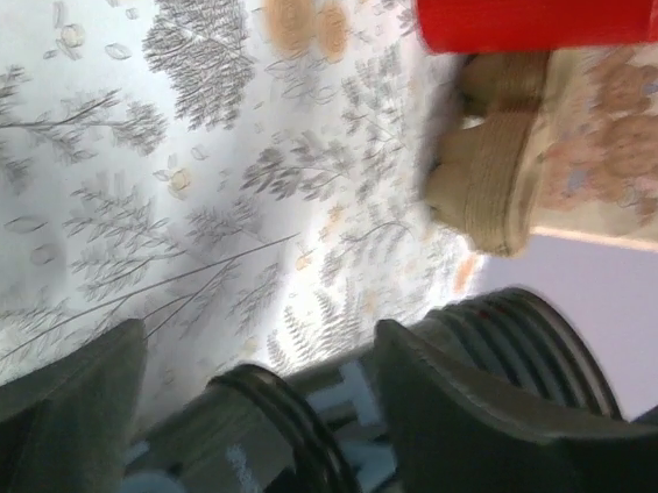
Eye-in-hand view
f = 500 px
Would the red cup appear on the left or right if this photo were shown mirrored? Left.
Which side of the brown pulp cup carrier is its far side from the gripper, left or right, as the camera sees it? Right.
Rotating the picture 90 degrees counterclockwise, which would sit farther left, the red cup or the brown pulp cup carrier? The red cup.
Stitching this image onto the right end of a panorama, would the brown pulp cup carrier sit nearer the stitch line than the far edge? No.
